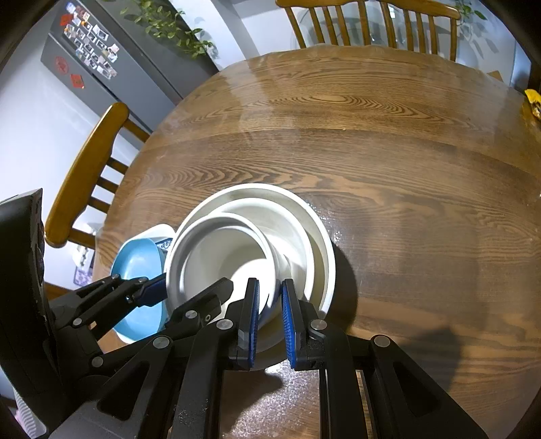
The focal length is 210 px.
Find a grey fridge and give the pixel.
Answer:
(112,64)

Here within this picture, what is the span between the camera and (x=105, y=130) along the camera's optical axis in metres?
0.395

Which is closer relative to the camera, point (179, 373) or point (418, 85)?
point (179, 373)

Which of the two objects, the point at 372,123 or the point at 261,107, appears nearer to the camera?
the point at 372,123

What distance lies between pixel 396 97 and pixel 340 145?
0.140 meters

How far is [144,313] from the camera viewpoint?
0.212 metres

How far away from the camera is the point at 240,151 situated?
0.883 ft

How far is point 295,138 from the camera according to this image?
24.3 centimetres

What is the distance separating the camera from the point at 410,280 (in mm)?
143

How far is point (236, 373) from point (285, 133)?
28.3 centimetres

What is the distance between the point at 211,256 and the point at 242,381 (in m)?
0.124

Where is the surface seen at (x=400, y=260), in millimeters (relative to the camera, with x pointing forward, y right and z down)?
(152, 114, 25)

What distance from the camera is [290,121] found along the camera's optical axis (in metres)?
0.258

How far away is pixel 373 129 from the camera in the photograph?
208mm

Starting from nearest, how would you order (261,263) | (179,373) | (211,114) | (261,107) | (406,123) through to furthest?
(179,373), (261,263), (406,123), (261,107), (211,114)

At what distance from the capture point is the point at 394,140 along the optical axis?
0.632 feet

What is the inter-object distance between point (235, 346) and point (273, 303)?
3.8 centimetres

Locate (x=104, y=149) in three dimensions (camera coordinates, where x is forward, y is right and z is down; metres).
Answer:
(0.408, -0.452, -0.226)
